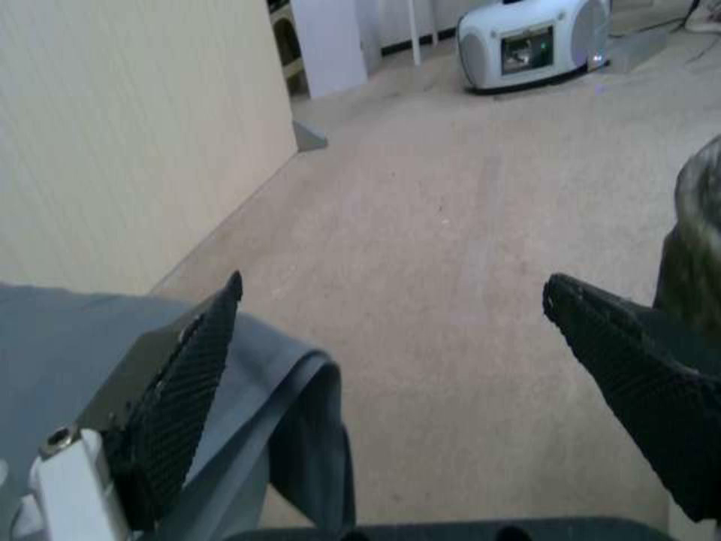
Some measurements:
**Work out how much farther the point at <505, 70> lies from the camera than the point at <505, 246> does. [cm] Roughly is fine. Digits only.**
68

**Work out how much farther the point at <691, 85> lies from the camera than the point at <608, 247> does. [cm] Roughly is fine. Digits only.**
35

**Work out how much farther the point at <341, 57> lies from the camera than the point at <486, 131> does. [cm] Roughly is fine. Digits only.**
104

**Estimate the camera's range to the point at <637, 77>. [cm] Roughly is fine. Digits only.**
110

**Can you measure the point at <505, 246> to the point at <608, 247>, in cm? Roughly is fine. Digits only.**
17

